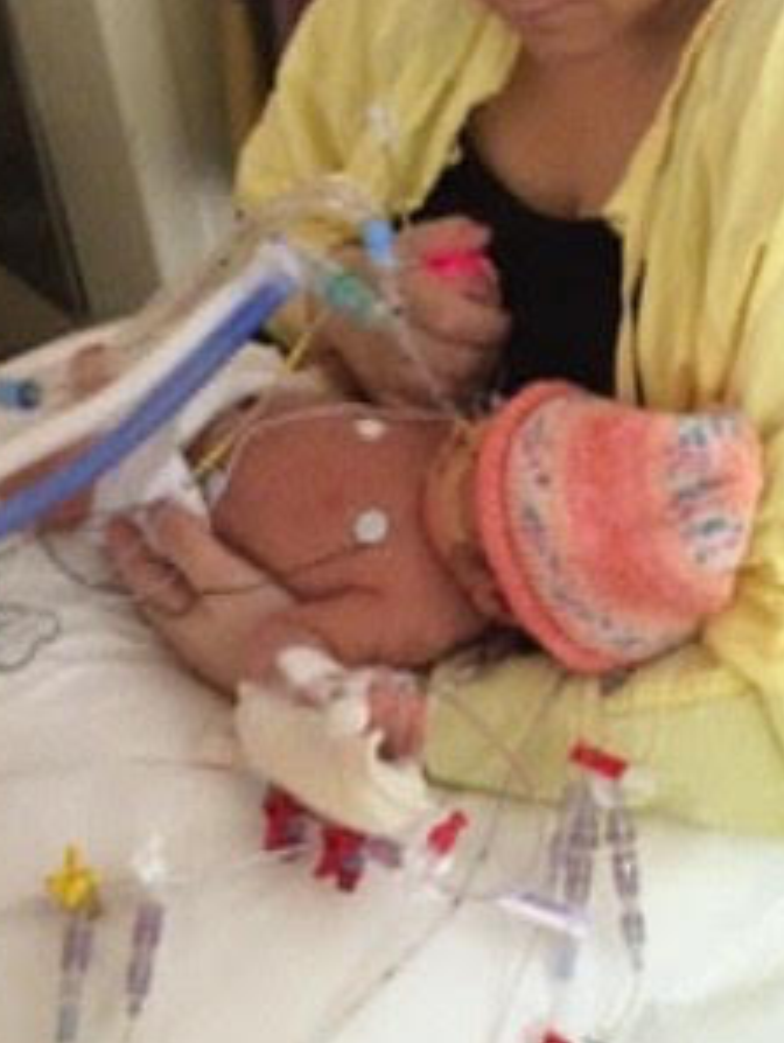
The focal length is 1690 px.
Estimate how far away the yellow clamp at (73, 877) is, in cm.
79.8
